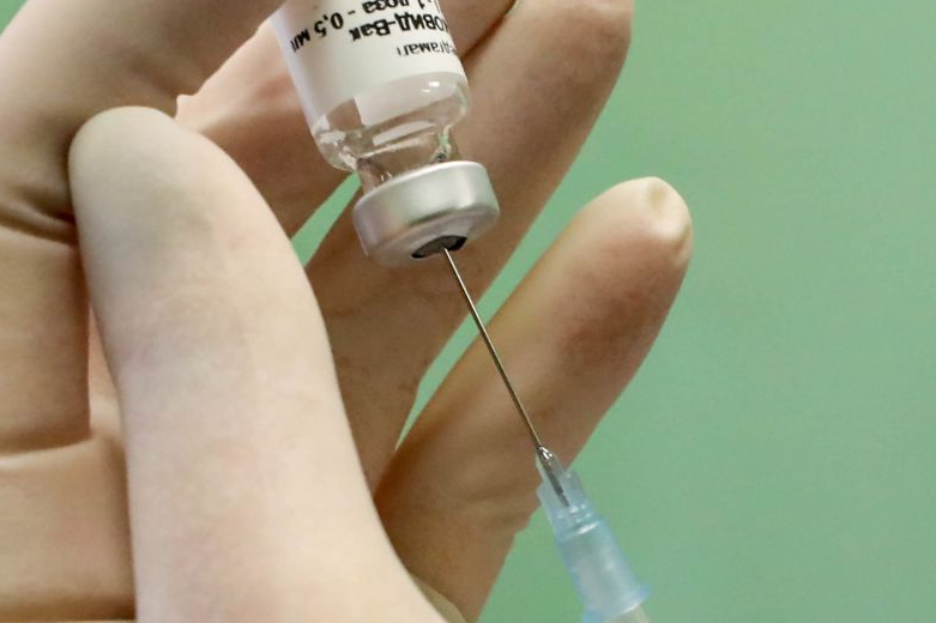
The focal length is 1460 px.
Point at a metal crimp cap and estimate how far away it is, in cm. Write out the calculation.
Position in the image: (424, 212)
Edges: (358, 236), (490, 188)
Size in pixels = sqrt((490 - 358)^2 + (236 - 188)^2) = 140 px
Actual size ≈ 1.3 cm
Depth = focal length * actual size / size in pixels = 1460 * 1.3 / 140 = 13.6 cm
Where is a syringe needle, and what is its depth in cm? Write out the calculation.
Position in the image: (501, 370)
Edges: (446, 247), (563, 502)
Size in pixels = sqrt((563 - 446)^2 + (502 - 247)^2) = 281 px
Actual size ≈ 2.7 cm
Depth = focal length * actual size / size in pixels = 1460 * 2.7 / 281 = 14.0 cm
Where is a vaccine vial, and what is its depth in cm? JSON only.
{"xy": [384, 79], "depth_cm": 12.8}
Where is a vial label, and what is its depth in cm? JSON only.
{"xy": [362, 10], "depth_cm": 12.9}
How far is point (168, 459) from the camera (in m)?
0.119
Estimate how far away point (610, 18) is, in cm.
15.4
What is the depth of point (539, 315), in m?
0.156
